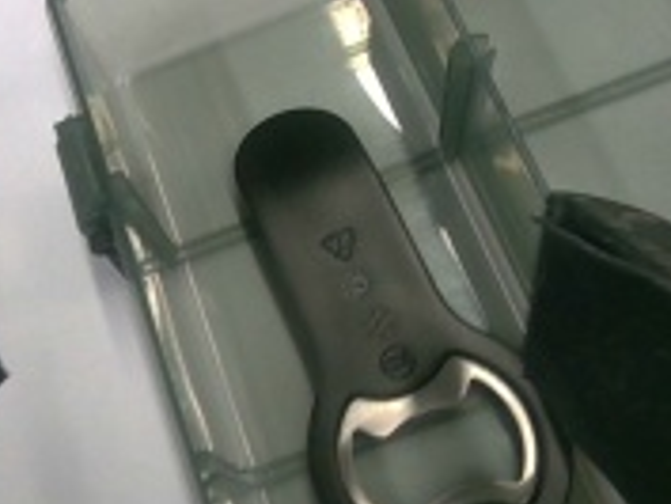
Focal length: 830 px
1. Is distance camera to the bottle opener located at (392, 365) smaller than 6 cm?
no
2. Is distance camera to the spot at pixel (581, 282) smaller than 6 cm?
no
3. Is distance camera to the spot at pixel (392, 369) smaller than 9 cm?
no
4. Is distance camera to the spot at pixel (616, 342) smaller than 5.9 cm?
no
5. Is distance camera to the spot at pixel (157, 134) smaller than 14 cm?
no
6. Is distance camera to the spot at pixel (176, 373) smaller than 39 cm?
yes
